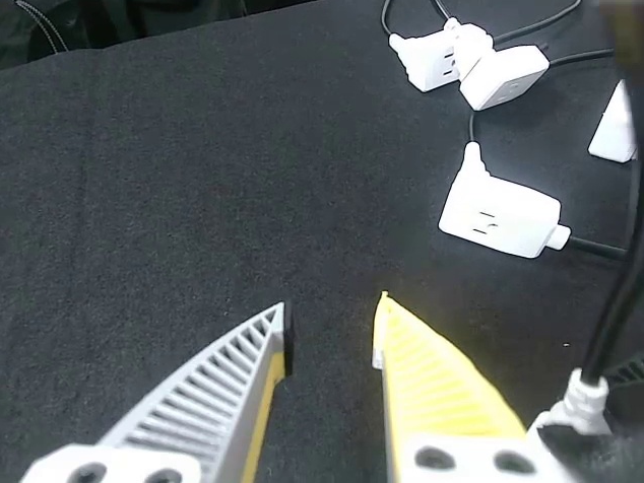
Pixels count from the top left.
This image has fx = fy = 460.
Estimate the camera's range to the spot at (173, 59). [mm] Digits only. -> 353
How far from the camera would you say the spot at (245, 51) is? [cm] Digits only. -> 35.0
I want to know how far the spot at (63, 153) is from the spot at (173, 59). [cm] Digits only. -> 11.3
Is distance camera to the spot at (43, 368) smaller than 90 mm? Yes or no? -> no
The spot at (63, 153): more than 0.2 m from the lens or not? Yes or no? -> yes
